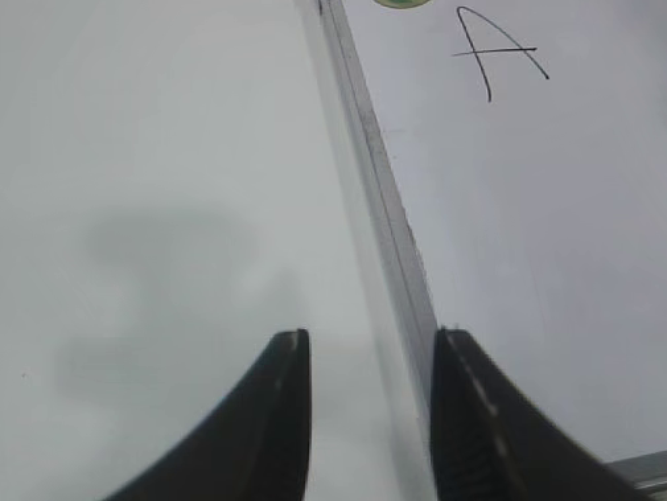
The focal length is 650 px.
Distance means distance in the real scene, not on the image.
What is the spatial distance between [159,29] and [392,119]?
0.22 metres

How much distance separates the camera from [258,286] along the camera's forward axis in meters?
0.39

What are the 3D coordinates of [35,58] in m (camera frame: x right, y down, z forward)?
(-0.232, -0.150, 0.511)

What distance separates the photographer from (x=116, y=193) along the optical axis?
431 mm

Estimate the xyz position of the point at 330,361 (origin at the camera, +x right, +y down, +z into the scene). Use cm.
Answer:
(-0.1, 6.0, 35.6)

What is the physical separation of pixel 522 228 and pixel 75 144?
307 millimetres

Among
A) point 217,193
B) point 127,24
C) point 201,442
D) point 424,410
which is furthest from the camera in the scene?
point 127,24

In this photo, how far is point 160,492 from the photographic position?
0.237 feet

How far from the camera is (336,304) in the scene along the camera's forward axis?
375 mm

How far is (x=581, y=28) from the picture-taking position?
1.599 ft

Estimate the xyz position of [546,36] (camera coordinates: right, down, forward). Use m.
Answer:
(0.163, -0.164, 0.484)

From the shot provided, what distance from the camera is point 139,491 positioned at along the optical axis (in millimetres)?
73

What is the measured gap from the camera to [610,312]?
0.36 metres

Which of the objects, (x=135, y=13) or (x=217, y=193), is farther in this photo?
(x=135, y=13)

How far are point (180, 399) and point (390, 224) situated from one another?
0.16 m

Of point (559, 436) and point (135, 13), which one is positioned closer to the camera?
point (559, 436)

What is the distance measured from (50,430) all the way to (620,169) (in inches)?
14.28

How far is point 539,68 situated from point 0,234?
1.254ft

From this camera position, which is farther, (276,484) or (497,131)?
(497,131)

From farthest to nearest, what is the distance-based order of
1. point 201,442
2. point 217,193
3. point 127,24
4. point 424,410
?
point 127,24
point 217,193
point 424,410
point 201,442

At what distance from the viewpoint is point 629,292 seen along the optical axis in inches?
14.29

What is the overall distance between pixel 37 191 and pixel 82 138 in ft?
0.17

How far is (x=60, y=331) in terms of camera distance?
37.8cm
